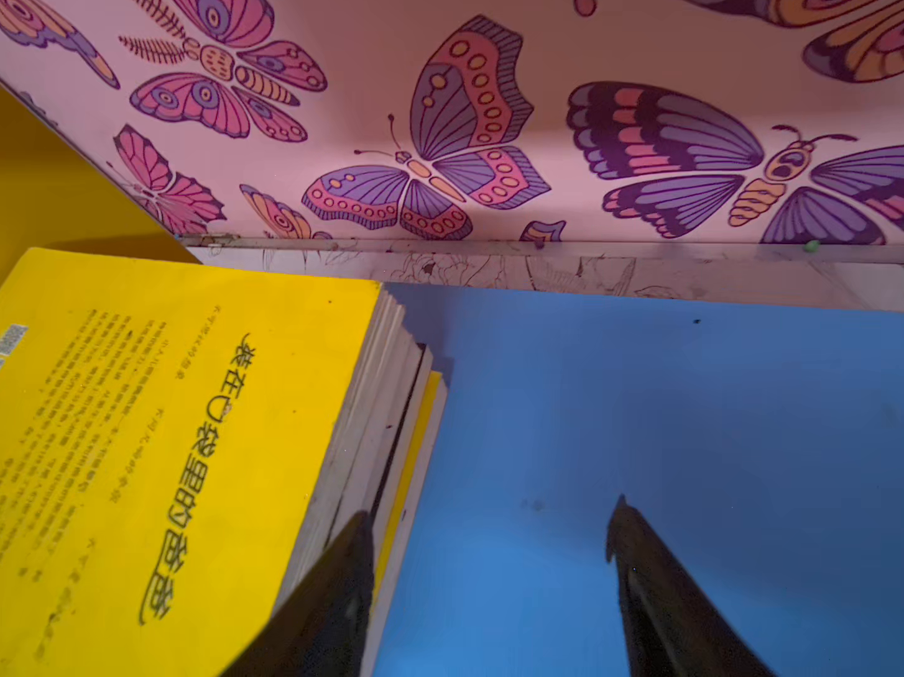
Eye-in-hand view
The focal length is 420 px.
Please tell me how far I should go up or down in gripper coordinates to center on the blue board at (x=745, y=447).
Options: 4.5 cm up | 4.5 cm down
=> 4.5 cm down
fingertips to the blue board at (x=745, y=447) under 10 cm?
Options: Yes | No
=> No
